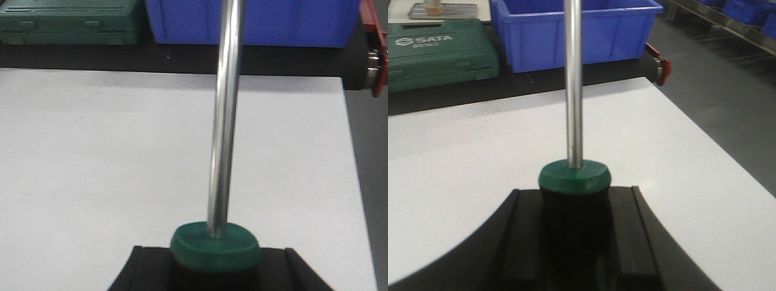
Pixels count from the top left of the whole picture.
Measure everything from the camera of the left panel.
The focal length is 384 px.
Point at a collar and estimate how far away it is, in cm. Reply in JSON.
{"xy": [215, 247], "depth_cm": 9.3}
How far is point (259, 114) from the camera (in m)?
0.789
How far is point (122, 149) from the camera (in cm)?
73.6
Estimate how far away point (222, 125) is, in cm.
10.7
